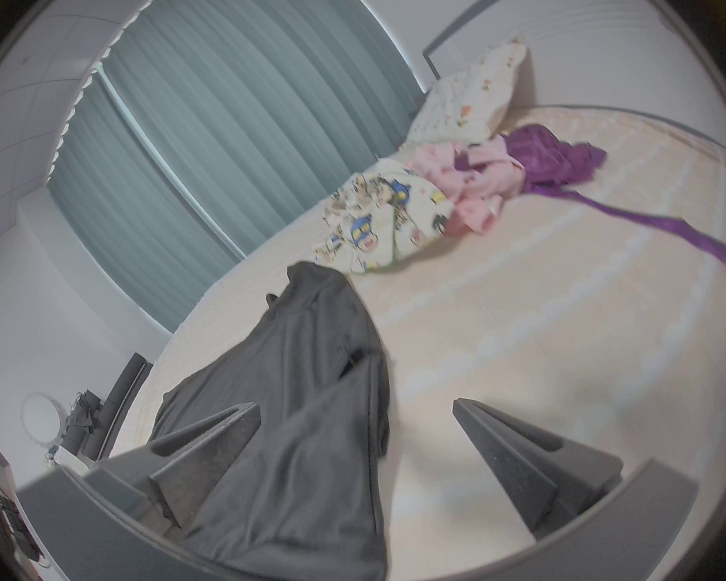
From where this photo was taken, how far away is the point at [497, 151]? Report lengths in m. Roughly 0.243 metres.
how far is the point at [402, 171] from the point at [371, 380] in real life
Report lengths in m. About 0.272 metres, straight-line.
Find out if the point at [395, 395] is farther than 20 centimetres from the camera Nope.
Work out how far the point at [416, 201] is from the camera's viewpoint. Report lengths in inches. It's 9.5 inches away.
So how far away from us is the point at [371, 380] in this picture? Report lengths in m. The depth is 0.162 metres.
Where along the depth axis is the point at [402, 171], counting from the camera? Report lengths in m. Depth: 0.279 metres.
